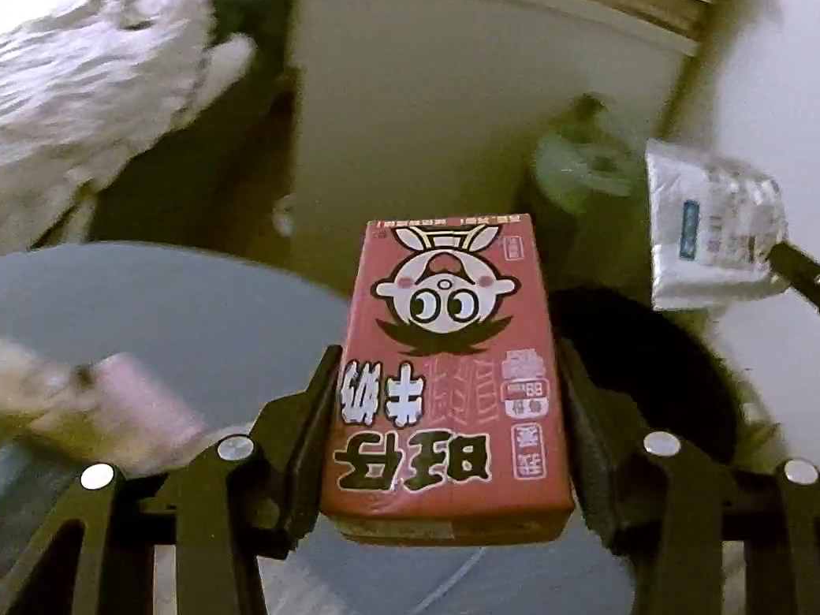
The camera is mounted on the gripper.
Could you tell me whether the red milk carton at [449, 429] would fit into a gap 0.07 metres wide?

yes

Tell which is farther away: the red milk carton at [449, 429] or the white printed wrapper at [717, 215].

Farther: the white printed wrapper

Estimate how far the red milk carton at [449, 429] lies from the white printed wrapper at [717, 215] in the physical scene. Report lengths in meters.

Roughly 0.257 metres.

